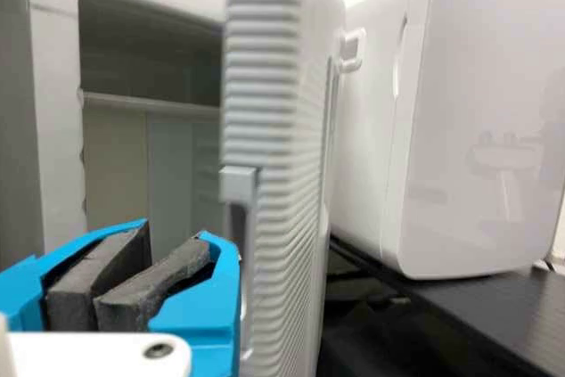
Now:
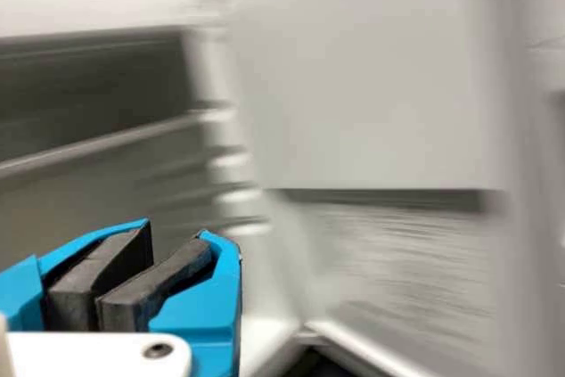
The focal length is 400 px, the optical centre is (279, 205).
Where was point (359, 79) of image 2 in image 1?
[440, 147]
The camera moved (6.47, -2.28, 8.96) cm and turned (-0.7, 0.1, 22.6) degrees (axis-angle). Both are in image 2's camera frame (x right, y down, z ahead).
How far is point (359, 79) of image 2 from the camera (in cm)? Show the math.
In image 1: (440, 147)
Lens distortion: small
Corrected for the turn = (440, 147) rotated by (0.7, -0.1, -22.6) degrees = (404, 85)
Shift in x = 404 − 359 = 45 px
Pixels from centre = 404 − 279 = 125 px
Depth = (focal length × move right − pixels from centre × move ahead) / shift = (400 × 6.47 − 125 × 8.96) / 45 = (2588 − 1120) / 45 = 1468 / 45 = 32.6 cm
